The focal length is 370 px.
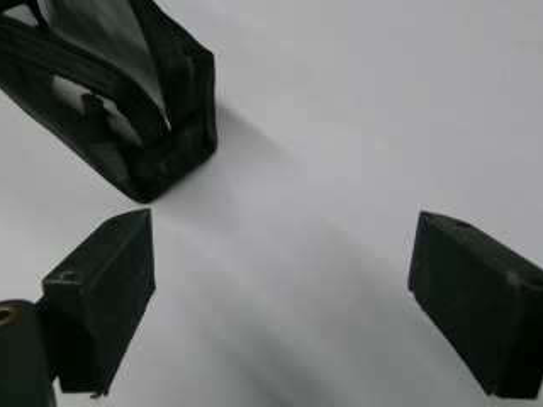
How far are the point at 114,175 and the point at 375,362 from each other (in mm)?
134

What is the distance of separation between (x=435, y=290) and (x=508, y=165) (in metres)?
0.140

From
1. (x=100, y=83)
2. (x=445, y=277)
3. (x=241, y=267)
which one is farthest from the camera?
(x=241, y=267)

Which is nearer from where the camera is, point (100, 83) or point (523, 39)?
point (100, 83)

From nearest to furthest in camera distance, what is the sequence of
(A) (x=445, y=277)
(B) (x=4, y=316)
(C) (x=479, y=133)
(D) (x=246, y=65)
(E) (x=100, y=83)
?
(B) (x=4, y=316) < (A) (x=445, y=277) < (E) (x=100, y=83) < (C) (x=479, y=133) < (D) (x=246, y=65)

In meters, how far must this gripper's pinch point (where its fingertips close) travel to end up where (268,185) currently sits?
0.078

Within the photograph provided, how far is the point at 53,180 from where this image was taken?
7.42 inches

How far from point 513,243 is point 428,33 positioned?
166mm

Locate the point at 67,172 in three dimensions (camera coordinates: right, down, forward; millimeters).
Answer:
(-111, -17, 192)

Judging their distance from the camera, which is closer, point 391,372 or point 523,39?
point 391,372

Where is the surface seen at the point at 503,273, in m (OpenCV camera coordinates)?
(0.044, 0.013, 0.073)

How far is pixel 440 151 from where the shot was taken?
20.4cm

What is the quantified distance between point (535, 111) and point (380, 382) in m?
0.182

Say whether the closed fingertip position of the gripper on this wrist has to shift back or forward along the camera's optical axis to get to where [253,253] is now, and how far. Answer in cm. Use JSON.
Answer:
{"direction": "forward", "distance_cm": 5.5}

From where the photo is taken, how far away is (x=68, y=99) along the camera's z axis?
0.145m

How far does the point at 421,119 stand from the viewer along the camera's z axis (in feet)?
0.715

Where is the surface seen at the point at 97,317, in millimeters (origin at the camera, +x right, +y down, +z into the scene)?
(-33, 22, 67)

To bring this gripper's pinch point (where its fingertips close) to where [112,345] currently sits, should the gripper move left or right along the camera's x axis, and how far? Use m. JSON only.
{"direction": "left", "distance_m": 0.033}

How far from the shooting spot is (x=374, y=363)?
143 mm

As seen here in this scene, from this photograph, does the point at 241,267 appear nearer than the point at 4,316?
No

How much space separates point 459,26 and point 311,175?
17.6 centimetres

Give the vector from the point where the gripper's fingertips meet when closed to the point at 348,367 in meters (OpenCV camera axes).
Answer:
(0.028, 0.056, 0.030)

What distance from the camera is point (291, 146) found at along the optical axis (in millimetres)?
205

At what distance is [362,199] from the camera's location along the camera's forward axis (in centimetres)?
18.6

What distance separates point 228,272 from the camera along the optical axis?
162 millimetres

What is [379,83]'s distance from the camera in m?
0.235

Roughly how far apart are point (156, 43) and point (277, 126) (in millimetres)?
87
